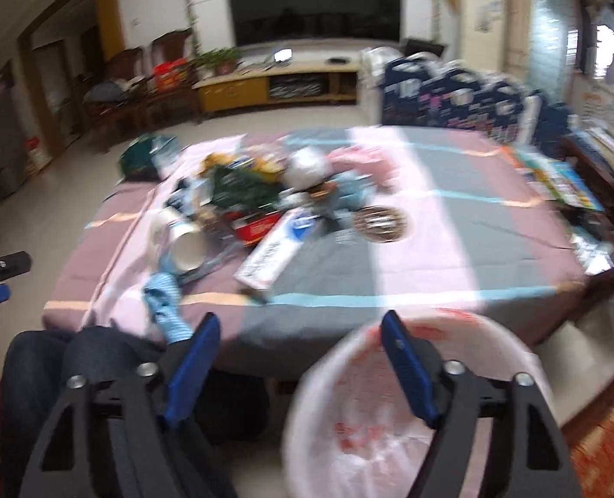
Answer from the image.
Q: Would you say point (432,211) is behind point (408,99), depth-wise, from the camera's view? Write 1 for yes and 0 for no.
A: 0
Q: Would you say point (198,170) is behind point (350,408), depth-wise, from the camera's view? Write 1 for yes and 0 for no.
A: 1
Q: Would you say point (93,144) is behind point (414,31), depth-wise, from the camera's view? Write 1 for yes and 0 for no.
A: 1
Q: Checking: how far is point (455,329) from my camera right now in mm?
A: 251 mm.
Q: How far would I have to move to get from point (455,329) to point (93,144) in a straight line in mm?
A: 3958 mm.
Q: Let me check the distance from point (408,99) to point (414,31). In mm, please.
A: 1439 mm.
